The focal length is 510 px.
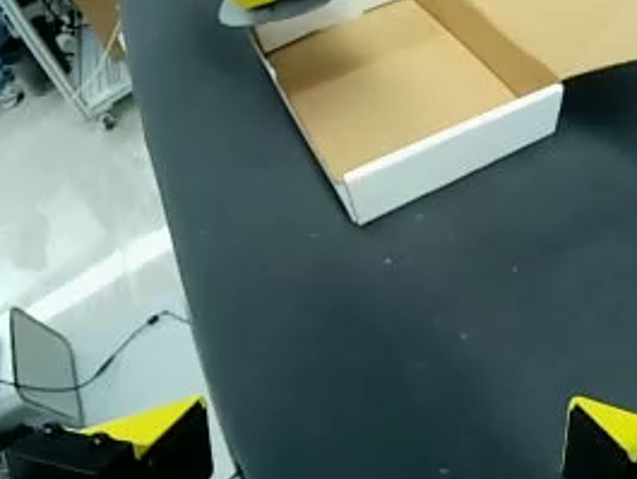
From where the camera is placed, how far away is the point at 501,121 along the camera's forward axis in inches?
10.49

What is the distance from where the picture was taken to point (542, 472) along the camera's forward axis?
0.666ft

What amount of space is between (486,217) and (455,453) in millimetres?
133

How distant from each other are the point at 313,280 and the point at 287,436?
89mm

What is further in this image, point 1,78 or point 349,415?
point 1,78

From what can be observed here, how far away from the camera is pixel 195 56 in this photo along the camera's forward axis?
433 mm

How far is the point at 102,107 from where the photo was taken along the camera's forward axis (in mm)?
1637

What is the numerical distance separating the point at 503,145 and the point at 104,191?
1460 mm

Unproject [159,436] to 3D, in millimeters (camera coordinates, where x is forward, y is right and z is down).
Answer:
(90, -31, 38)

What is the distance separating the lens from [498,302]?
9.91 inches

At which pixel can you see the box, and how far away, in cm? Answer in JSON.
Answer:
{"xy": [405, 90], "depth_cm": 34.2}

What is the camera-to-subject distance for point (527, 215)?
27.2 centimetres

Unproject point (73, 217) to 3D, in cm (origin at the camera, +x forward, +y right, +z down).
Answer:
(148.7, -78.9, -6.0)

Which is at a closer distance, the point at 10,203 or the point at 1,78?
the point at 10,203

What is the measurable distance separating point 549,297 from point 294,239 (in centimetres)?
15.0

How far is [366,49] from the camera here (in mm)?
375

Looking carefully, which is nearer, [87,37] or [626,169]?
[626,169]

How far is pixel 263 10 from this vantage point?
26.2cm
